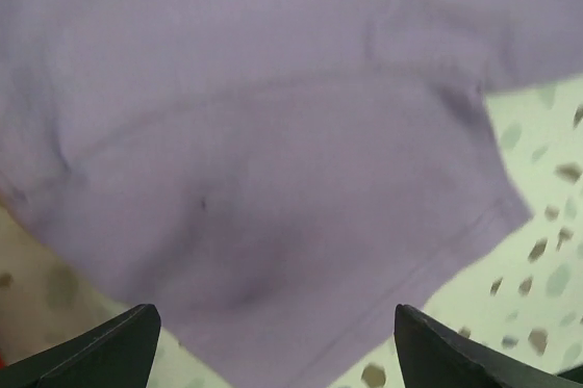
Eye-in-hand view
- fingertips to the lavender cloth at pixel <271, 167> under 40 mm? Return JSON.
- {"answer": false}
